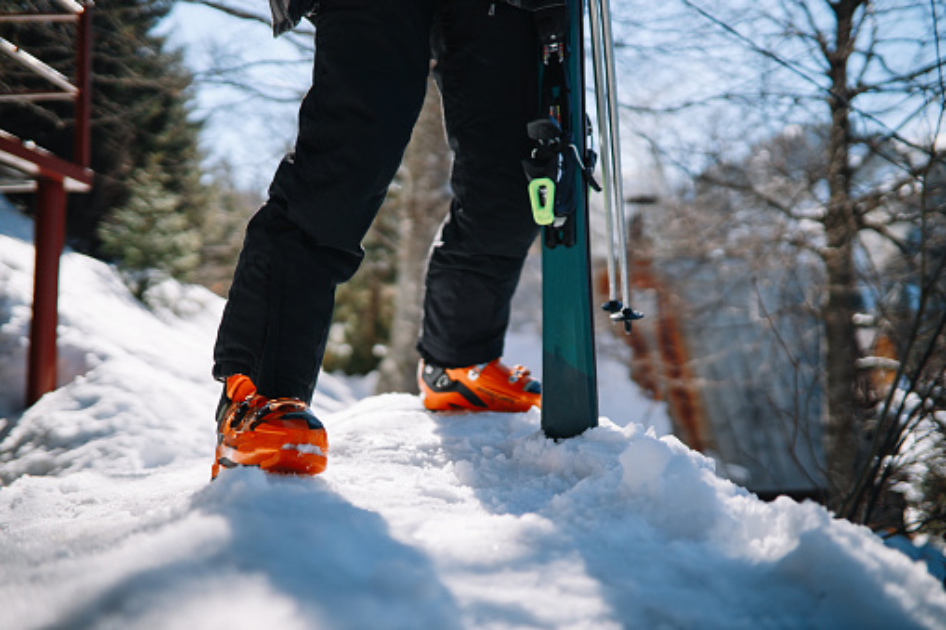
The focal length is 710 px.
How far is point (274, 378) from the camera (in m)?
1.313
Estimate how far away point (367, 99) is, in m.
1.309
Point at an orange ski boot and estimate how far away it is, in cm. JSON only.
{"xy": [478, 387], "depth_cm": 174.4}
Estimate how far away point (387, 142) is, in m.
1.345
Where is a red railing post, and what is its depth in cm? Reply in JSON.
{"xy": [45, 287], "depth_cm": 242.2}
